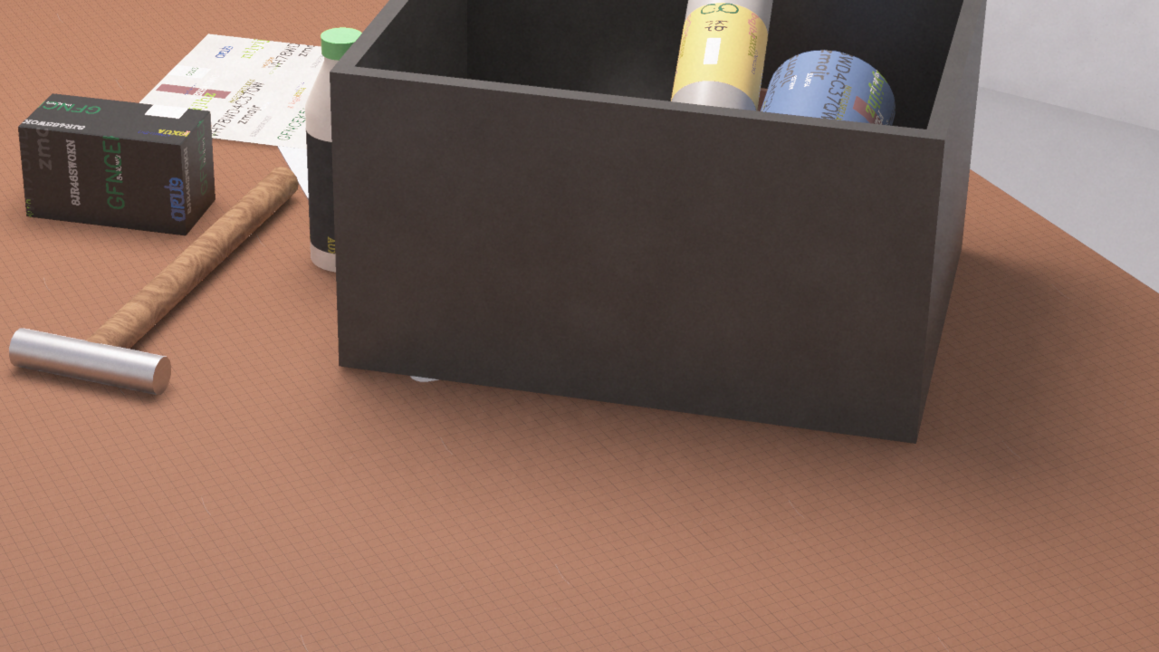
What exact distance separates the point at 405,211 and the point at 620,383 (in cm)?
18.5

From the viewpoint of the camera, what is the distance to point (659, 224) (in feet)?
5.405

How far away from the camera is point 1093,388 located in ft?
5.748

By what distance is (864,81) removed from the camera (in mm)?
1730

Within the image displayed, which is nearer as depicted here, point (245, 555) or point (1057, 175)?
point (245, 555)

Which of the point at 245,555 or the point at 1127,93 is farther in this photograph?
the point at 1127,93

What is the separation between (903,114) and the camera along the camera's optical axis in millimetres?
1883

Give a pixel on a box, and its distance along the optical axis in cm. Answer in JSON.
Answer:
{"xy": [118, 164], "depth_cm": 191.6}

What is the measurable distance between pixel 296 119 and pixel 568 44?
0.306 meters

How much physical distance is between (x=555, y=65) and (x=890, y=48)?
0.256 meters

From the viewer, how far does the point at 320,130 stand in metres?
1.830

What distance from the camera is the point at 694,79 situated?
5.729ft

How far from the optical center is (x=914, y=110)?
1.880 meters

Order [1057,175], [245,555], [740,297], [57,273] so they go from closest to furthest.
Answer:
[245,555], [740,297], [57,273], [1057,175]

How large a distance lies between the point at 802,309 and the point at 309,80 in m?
0.692

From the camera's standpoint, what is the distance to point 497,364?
5.664ft

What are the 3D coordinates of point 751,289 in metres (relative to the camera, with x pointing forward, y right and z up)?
(1.654, 0.112, 0.024)

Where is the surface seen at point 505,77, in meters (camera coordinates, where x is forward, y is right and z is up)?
(1.945, -0.057, 0.190)
